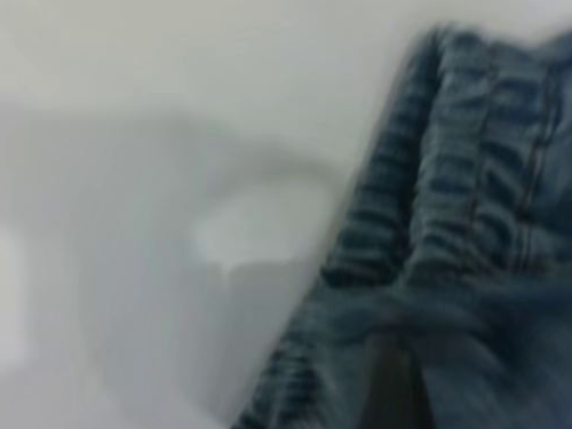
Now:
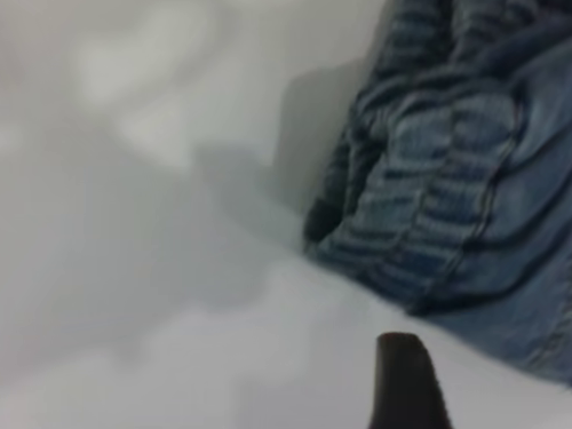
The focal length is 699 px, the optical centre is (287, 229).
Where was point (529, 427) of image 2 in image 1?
out of view
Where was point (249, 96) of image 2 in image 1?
[171, 285]
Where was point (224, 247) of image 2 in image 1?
out of view
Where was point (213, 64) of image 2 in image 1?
[131, 245]
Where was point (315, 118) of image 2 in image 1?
[250, 318]
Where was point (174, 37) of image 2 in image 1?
[89, 211]
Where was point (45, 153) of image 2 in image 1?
out of view
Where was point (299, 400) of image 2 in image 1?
out of view
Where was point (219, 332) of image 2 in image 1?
out of view
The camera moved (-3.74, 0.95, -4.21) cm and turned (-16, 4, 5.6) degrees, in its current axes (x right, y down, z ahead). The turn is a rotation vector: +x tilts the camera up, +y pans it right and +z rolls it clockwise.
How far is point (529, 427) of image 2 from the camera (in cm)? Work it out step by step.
Same point in image 1: out of view, so can't triangulate
Depth by eye: about 32.5 cm
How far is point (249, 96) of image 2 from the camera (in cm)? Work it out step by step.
Same point in image 1: (171, 285)
Lens distortion: small
Corrected for the turn = (171, 285) rotated by (16, -4, -5.6) degrees = (114, 101)
Disparity in x = 114 - 249 = -135 px
Pixels from centre = 114 - 287 = -173 px
Depth = (focal length * move right - pixels from centre * move ahead) / disparity = (699 * (-3.74) - (-173) * (-4.21)) / (-135) = (-2614.26 - 728.33) / (-135) = -3342.59 / (-135) = 24.8 cm
